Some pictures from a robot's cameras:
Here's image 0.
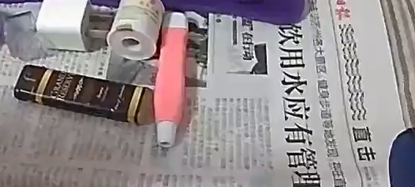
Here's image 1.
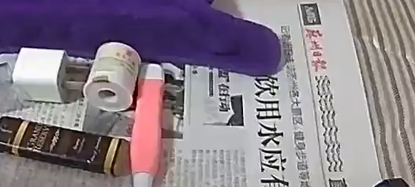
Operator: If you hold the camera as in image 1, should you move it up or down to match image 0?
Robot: down
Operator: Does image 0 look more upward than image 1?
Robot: no
